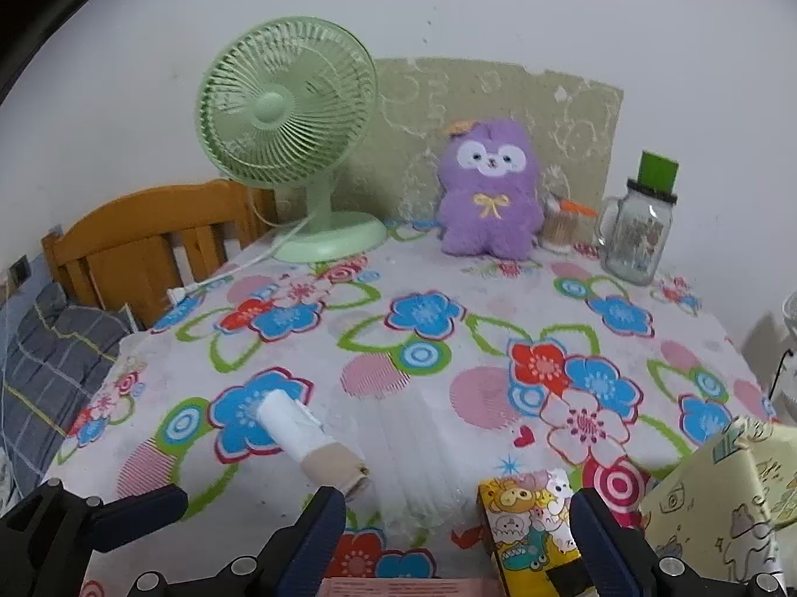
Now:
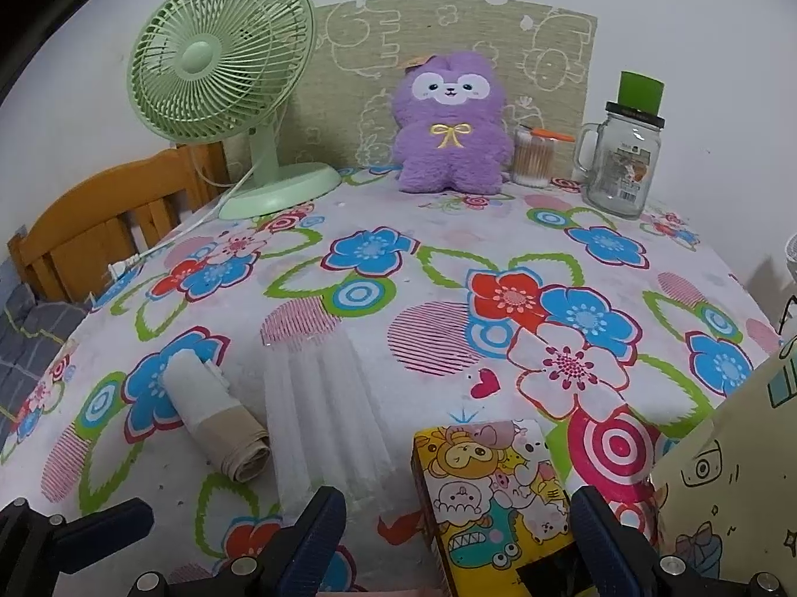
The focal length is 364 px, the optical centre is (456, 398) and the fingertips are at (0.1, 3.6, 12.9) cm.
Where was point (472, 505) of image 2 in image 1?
[517, 530]
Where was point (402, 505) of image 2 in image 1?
[468, 522]
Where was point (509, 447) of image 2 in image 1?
[544, 489]
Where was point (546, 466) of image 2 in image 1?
[569, 501]
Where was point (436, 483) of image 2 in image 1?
[494, 516]
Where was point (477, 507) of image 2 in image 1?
[521, 531]
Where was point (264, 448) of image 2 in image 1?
[364, 477]
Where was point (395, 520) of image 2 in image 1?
[463, 532]
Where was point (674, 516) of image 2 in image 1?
[654, 533]
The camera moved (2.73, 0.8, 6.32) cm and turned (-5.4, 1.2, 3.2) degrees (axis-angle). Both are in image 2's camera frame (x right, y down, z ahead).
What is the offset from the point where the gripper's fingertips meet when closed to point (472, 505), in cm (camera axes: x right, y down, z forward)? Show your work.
Match in image 1: (517, 530)
Lens distortion: too large to triangulate
Depth ≈ 11.3 cm
Right of the camera = (x − centre x) × depth ÷ focal length = (472 − 456) × 11.3 ÷ 364 = 0.5 cm
Down from the camera = (y − centre y) × depth ÷ focal length = (505 − 398) × 11.3 ÷ 364 = 3.3 cm
Offset = (right, down, depth) − fingertips = (0.5, 3.3, 11.3) − (0.1, 3.6, 12.9) = (0.4, -0.3, -1.6) cm
Between the fingers? yes
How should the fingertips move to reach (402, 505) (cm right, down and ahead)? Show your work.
Match in image 1: (468, 522)
Lens distortion: small
Corrected for the turn = (468, 522) rotated by (5.4, -1.2, -3.2) degrees = (466, 484)
Shift in x = 466 − 402 = 64 px
Pixels from centre = 466 − 456 = 10 px
Depth = (focal length × move right − pixels from centre × move ahead) ÷ shift = (364 × 2.73 − 10 × 6.32) ÷ 64 = (993.72 − 63.2) ÷ 64 = 930.52 ÷ 64 = 14.5 cm
Right of the camera ≈ -2.2 cm
Down from the camera ≈ 4.5 cm
Offset = (right, down, depth) − fingertips = (-2.2, 4.5, 14.5) − (0.1, 3.6, 12.9) = (-2.3, 0.9, 1.6) cm
Between the fingers? maybe
